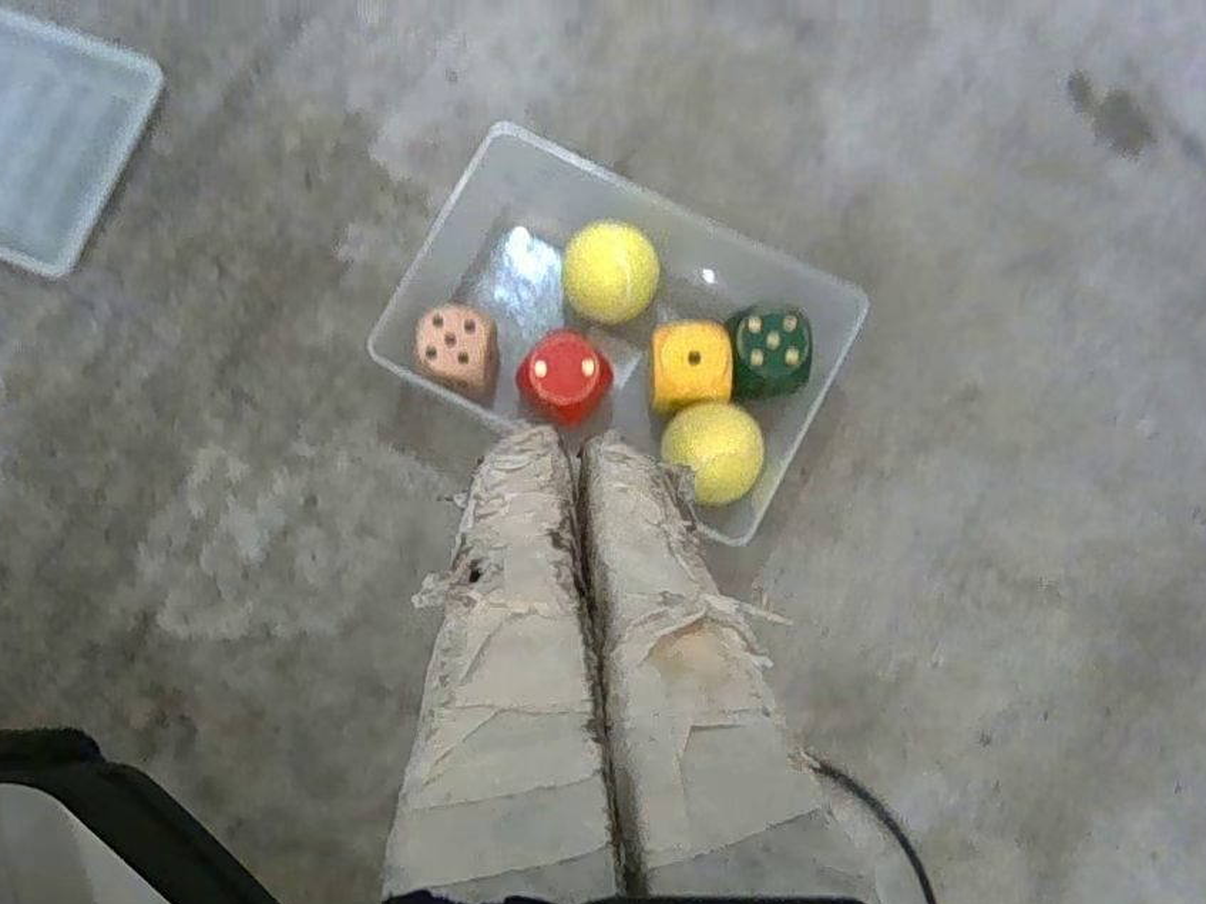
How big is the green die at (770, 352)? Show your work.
Actual size ≈ 5.6 cm
Edge pixels: (765, 306), (775, 394)
Size in the image = √((775 - 765)² + (394 - 306)²) = 89 px
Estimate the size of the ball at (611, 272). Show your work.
Actual size ≈ 6.5 cm
Edge pixels: (611, 221), (611, 323)
Size in the image = 323 - 221 = 102 px
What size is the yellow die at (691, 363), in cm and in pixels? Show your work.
Actual size ≈ 5.2 cm
Edge pixels: (691, 321), (691, 402)
Size in the image = 402 - 321 = 81 px
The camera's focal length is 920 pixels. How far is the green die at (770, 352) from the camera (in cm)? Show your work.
Distance = focal length × actual size / size in the image = 920 × 5.6 / 89 = 57.9 cm
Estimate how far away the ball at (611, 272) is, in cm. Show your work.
Distance = focal length × actual size / size in the image = 920 × 6.5 / 102 = 58.6 cm
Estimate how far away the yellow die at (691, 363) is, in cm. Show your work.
Distance = focal length × actual size / size in the image = 920 × 5.2 / 81 = 59.1 cm
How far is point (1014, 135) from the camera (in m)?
0.65
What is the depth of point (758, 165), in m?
0.65
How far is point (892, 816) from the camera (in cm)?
58.7
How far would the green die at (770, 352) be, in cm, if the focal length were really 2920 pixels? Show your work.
Distance = focal length × actual size / size in the image = 2920 × 5.6 / 89 = 183.7 cm
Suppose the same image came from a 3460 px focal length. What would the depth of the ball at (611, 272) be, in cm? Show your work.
Distance = focal length × actual size / size in the image = 3460 × 6.5 / 102 = 220.5 cm
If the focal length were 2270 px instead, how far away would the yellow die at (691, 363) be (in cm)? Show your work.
Distance = focal length × actual size / size in the image = 2270 × 5.2 / 81 = 145.7 cm
